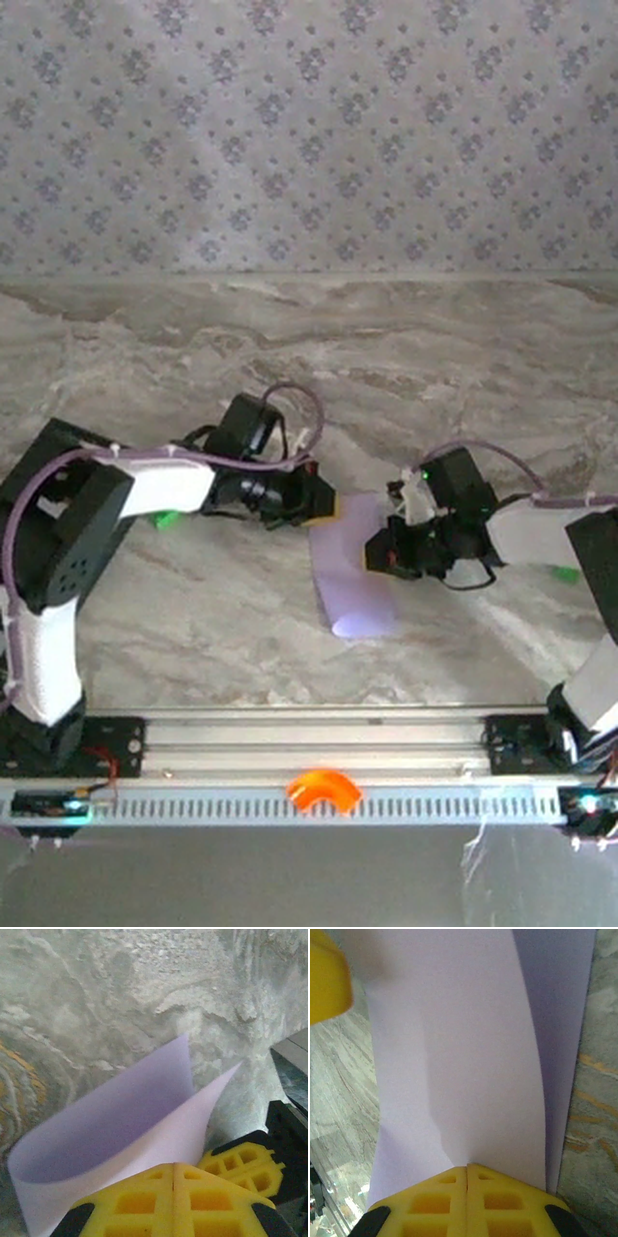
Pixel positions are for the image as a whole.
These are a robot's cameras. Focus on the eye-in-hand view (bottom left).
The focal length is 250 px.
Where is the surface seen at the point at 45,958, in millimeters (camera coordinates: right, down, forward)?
(-30, -35, 71)

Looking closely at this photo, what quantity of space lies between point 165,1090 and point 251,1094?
12.8 cm

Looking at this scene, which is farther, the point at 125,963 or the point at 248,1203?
the point at 125,963

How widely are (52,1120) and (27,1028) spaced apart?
30mm

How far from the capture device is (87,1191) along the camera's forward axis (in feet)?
0.33

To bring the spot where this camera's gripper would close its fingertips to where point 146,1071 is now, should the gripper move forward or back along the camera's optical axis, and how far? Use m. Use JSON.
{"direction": "forward", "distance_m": 0.019}

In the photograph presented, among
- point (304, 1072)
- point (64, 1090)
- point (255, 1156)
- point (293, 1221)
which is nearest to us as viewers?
point (64, 1090)

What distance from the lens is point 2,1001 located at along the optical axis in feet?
0.22

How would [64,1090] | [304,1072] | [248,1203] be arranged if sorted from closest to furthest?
[248,1203] → [64,1090] → [304,1072]

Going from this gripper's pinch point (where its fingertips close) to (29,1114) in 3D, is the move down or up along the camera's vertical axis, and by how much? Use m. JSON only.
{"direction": "up", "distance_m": 0.026}

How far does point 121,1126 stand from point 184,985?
0.07 metres

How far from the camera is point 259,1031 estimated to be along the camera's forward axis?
207 mm

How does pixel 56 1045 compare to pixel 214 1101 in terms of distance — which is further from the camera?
pixel 214 1101

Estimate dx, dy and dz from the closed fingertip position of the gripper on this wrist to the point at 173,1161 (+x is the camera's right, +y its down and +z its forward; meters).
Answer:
(0.005, 0.010, 0.052)

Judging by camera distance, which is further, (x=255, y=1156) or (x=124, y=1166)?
(x=255, y=1156)

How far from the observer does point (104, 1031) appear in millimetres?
91

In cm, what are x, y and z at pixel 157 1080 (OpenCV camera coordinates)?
(0.2, -0.1, 11.9)

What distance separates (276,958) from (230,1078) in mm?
116

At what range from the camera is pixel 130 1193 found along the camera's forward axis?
71mm

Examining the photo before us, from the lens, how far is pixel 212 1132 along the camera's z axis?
0.577ft

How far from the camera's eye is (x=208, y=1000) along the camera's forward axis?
5.45 inches

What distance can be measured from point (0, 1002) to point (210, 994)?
10.6cm

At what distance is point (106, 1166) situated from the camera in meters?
0.10

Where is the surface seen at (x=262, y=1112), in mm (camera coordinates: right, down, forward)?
(117, 32, 263)

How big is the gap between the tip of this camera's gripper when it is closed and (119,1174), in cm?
3.0

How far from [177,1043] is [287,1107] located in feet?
0.33

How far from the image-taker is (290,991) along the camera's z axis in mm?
253
